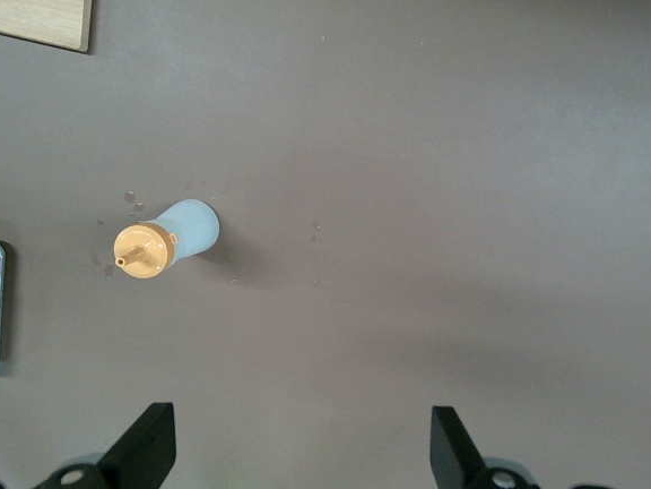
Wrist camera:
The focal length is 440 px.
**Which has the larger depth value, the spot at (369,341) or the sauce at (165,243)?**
It would be the spot at (369,341).

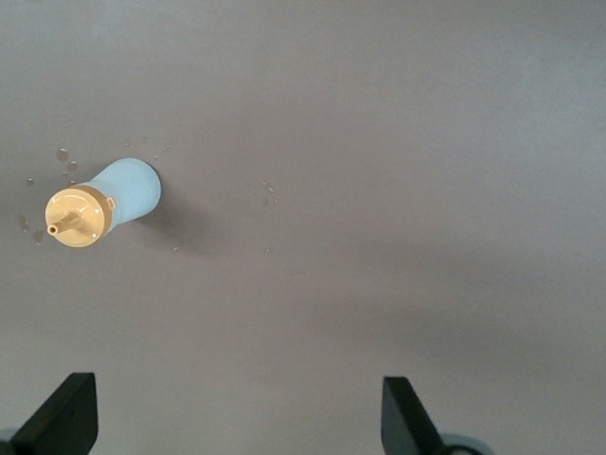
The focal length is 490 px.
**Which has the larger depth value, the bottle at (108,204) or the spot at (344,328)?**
It would be the spot at (344,328).

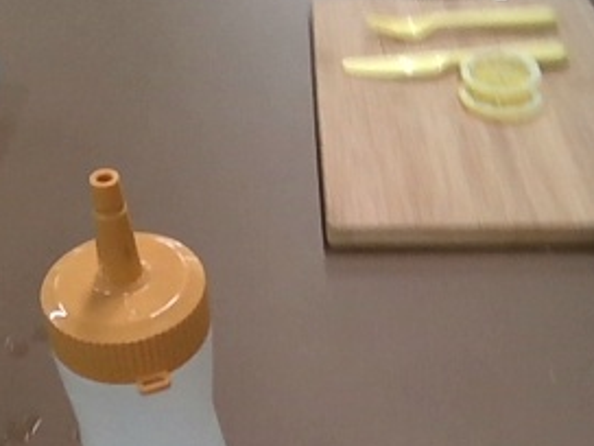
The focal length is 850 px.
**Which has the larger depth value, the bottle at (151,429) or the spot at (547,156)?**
It would be the spot at (547,156).

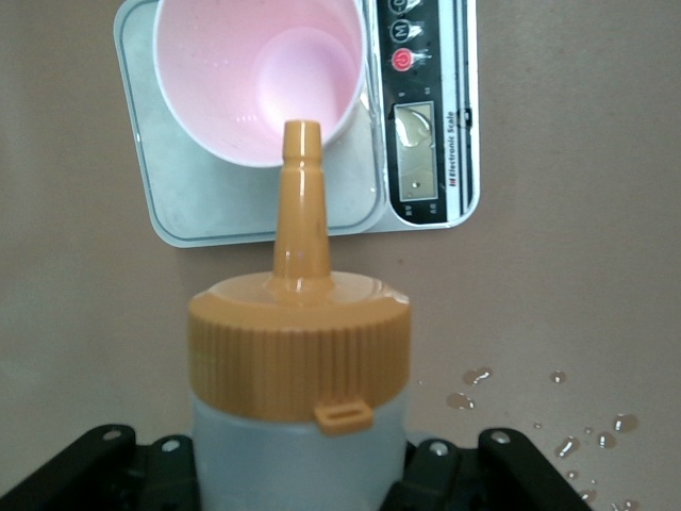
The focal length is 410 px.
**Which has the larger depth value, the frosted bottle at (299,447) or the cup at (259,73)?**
It would be the cup.

